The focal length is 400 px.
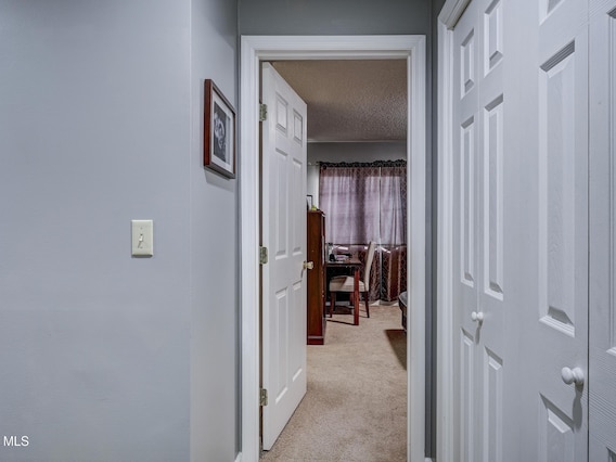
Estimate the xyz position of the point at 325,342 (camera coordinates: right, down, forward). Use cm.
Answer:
(19, 118, 419)

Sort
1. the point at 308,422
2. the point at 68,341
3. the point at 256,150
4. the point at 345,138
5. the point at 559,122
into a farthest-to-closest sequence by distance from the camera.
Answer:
the point at 345,138 > the point at 308,422 > the point at 256,150 > the point at 68,341 > the point at 559,122

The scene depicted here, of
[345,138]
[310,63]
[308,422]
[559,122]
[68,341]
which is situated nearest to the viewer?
[559,122]

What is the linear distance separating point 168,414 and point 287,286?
1143 mm

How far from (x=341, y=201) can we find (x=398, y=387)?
3.83 m

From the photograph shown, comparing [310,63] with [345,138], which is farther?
[345,138]

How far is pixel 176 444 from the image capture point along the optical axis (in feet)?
4.46

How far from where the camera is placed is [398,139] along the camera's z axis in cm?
614

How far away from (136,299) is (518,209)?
1.23 meters

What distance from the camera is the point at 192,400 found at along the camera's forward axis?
1.38 meters

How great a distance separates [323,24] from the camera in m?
1.93

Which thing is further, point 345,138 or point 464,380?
point 345,138

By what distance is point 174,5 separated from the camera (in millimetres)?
1352

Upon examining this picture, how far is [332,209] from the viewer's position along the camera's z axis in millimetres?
6420

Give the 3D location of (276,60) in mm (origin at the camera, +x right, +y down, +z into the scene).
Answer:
(-160, -863, 2008)

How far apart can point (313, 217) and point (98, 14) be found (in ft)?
9.13

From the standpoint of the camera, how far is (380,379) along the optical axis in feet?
10.3

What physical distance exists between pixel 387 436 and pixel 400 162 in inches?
186

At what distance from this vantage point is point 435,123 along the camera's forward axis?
1.83m

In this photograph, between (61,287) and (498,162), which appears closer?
(498,162)

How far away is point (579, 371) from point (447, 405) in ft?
3.36

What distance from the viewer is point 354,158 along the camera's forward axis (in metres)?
6.44

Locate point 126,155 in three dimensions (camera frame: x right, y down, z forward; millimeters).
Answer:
(-617, -256, 1367)
